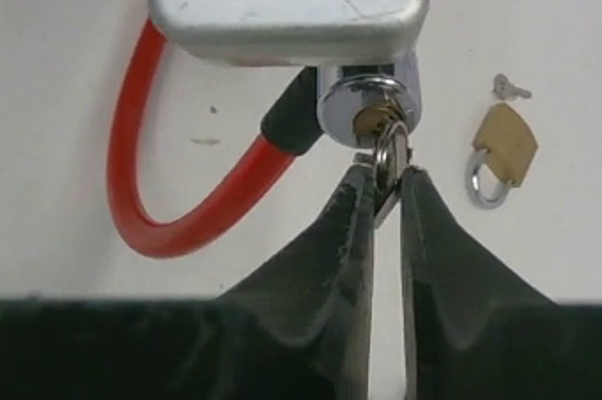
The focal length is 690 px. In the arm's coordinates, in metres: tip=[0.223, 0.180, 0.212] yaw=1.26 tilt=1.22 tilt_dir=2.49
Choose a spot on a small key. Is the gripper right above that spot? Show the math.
Small key: pixel (505, 91)
Spot straight below the gripper: (202, 203)
Gap right in the image: about 0.297 m
Gap up in the image: about 0.101 m
Image right, in the arm's axes = (cos(yaw), sin(yaw)) = (cos(1.26), sin(1.26)) = (0.306, 0.952)
Image up, in the arm's axes = (-sin(yaw), cos(yaw)) = (-0.952, 0.306)
Move = gap right * image right + gap up * image up = 0.297 * (0.306, 0.952) + 0.101 * (-0.952, 0.306) = (-0.005, 0.314) m
Target = tip + move = (0.223, 0.180) + (-0.005, 0.314) = (0.218, 0.494) m
Distance to move = sqrt((-0.005)^2 + 0.314^2) = 0.314 m
Lined up (within 0.02 m)? 0.314 >= 0.02, so no
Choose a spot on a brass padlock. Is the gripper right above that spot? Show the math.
Brass padlock: pixel (505, 144)
Spot straight below the gripper: (202, 203)
Gap right in the image: about 0.278 m
Gap up in the image: about 0.058 m
Image right, in the arm's axes = (cos(yaw), sin(yaw)) = (cos(1.26), sin(1.26)) = (0.306, 0.952)
Image up, in the arm's axes = (-sin(yaw), cos(yaw)) = (-0.952, 0.306)
Move = gap right * image right + gap up * image up = 0.278 * (0.306, 0.952) + 0.058 * (-0.952, 0.306) = (0.030, 0.282) m
Target = tip + move = (0.223, 0.180) + (0.030, 0.282) = (0.253, 0.462) m
Distance to move = sqrt(0.030^2 + 0.282^2) = 0.284 m
Lined up (within 0.02 m)? 0.284 >= 0.02, so no
